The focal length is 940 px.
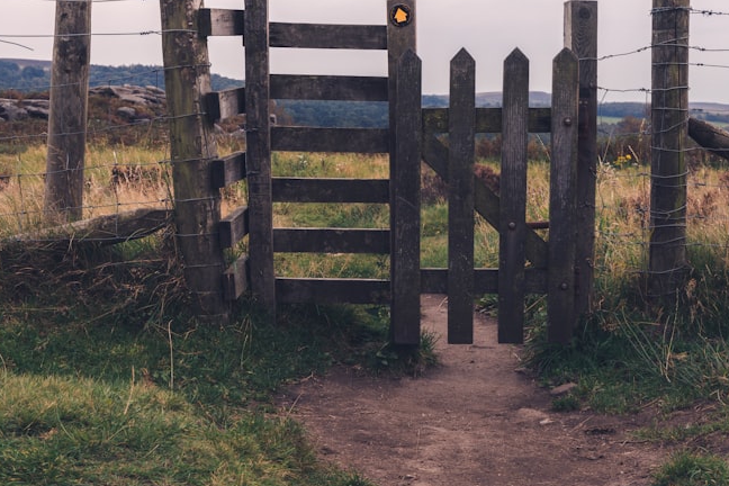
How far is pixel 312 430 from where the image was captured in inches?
252

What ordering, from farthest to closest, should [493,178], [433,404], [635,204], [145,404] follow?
[493,178] > [635,204] > [433,404] > [145,404]

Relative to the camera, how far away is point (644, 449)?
591 centimetres

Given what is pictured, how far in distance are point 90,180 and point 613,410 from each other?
636 centimetres

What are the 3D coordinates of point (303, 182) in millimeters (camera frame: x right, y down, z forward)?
(-490, -485, 7597)

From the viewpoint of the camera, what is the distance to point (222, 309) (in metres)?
7.58

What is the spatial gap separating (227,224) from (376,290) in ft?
4.27

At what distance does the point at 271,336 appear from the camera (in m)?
7.61

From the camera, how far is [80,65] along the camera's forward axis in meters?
7.86

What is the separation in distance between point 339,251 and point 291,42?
1.69 m

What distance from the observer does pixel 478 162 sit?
697 inches

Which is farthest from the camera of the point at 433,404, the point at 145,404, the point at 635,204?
the point at 635,204

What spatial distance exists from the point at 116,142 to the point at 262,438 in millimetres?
18064

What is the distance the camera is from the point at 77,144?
798cm

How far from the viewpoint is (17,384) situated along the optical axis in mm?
5767

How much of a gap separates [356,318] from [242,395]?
1.71 meters

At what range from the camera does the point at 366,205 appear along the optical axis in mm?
12169

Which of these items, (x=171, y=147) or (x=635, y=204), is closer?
(x=171, y=147)

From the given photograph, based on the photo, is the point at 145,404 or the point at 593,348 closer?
the point at 145,404

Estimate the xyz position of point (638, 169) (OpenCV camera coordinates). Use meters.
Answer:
(3.82, -1.03, 12.93)

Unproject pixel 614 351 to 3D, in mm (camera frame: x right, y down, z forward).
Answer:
(1969, 854, 7322)

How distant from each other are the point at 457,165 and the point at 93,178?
17.1 ft

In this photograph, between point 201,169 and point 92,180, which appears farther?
point 92,180
